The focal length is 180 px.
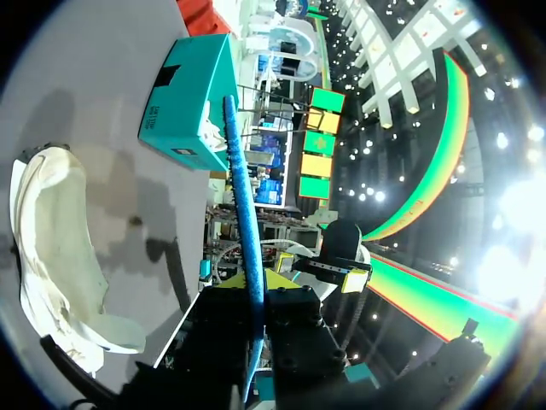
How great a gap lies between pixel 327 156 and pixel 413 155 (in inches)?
147.46

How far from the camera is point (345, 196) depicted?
6116 mm

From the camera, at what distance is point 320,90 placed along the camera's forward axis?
544.0cm

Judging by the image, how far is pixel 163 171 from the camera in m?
0.414

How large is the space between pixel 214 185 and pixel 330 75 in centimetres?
645.1

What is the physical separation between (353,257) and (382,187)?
5.299 metres

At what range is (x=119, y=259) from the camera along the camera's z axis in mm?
251

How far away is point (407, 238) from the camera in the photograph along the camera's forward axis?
11.574 feet

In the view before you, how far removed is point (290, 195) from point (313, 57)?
5007 mm

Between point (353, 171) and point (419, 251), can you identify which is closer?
point (419, 251)

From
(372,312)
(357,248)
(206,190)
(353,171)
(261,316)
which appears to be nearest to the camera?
(261,316)

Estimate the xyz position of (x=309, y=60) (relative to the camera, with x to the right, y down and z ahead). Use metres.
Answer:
(1.146, -3.954, 3.684)

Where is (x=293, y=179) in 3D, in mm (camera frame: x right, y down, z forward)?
(1031, -967, 6958)

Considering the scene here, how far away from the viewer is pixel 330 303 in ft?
18.692

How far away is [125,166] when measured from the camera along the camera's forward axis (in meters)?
0.258

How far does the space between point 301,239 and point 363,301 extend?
3.978 meters

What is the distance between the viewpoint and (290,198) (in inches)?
276.11

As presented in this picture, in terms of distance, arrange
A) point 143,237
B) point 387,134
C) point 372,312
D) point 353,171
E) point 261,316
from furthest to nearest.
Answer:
point 353,171, point 387,134, point 372,312, point 143,237, point 261,316

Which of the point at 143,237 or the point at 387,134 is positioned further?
the point at 387,134

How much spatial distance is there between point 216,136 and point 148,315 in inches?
21.38

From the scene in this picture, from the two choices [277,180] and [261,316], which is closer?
[261,316]

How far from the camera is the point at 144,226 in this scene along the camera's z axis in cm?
34.8

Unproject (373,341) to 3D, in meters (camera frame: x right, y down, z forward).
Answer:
(3.055, 3.940, 3.398)
